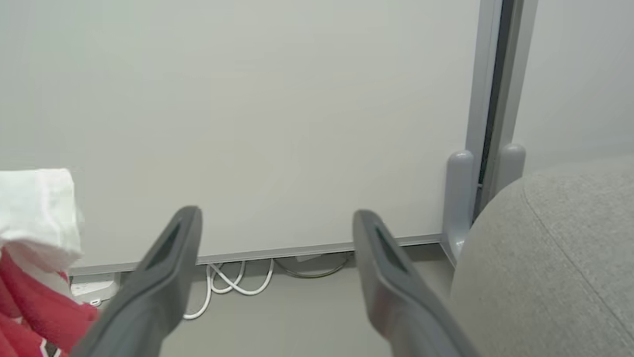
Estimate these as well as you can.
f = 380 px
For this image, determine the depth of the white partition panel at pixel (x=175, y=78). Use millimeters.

540 mm

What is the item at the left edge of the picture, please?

Red and white cloth

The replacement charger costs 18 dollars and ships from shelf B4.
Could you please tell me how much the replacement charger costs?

18 dollars

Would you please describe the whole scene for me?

Two grey gripper fingers reach into view in front of a large, plain white panel standing above a grey floor. Cables lie along the bottom of the panel, and red and white cloth is visible on the left. A rounded, grey fabric-covered piece of furniture fills the lower right.

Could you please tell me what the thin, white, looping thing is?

A white cable

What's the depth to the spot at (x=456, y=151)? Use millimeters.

627 mm

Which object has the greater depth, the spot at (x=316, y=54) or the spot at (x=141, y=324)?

the spot at (x=316, y=54)

